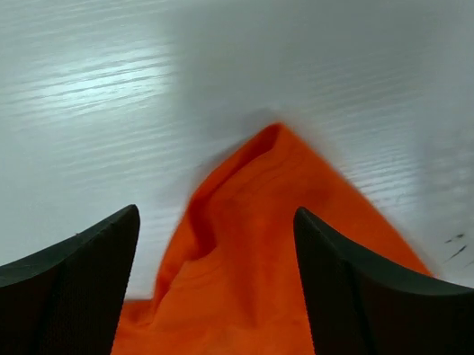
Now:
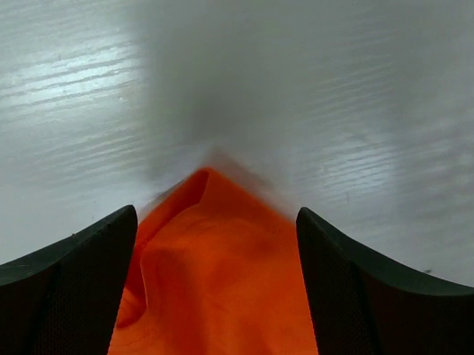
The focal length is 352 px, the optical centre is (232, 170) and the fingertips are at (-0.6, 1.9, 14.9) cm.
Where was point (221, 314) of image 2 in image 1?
[274, 266]
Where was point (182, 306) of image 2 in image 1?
[237, 254]
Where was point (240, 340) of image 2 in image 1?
[290, 293]
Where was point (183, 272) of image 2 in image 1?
[242, 220]
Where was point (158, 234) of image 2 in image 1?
[225, 184]
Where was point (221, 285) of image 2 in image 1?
[274, 235]
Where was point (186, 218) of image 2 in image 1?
[253, 169]
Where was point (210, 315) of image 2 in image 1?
[262, 267]
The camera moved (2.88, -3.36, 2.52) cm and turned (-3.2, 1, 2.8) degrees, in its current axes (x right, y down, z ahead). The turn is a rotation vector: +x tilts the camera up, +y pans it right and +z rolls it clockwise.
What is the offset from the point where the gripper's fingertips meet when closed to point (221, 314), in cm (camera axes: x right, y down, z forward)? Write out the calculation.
Match in image 1: (274, 266)
Lens distortion: small
Corrected for the turn = (274, 266) rotated by (3.2, -1, -2.8) degrees = (271, 243)
Parallax in y = 243 - 314 = -71 px
Pixels from centre = 243 - 170 = 73 px
Depth = (focal length * move down - pixels from centre * move ahead) / parallax = (352 * (-3.36) - 73 * 2.52) / (-71) = (-1182.72 - 183.96) / (-71) = -1366.68 / (-71) = 19.2 cm
Right of the camera = (x - centre x) * depth / focal length = (221 - 232) * 19.2 / 352 = -0.6 cm
Down from the camera = (y - centre y) * depth / focal length = (314 - 170) * 19.2 / 352 = 7.9 cm
Offset = (right, down, depth) - fingertips = (-0.6, 7.9, 19.2) - (-0.6, 1.9, 14.9) = (0.0, 6.0, 4.3) cm
Is that point where the fingertips would close? no
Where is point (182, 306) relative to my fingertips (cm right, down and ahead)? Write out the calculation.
Match in image 1: (237, 254)
Lens distortion: small
Corrected for the turn = (237, 254) rotated by (3.2, -1, -2.8) degrees = (234, 233)
Parallax in y = 233 - 306 = -73 px
Pixels from centre = 233 - 170 = 63 px
Depth = (focal length * move down - pixels from centre * move ahead) / parallax = (352 * (-3.36) - 63 * 2.52) / (-73) = (-1182.72 - 158.76) / (-73) = -1341.48 / (-73) = 18.4 cm
Right of the camera = (x - centre x) * depth / focal length = (182 - 232) * 18.4 / 352 = -2.6 cm
Down from the camera = (y - centre y) * depth / focal length = (306 - 170) * 18.4 / 352 = 7.1 cm
Offset = (right, down, depth) - fingertips = (-2.6, 7.1, 18.4) - (-0.6, 1.9, 14.9) = (-2.0, 5.2, 3.5) cm
Is that point where the fingertips would close? no
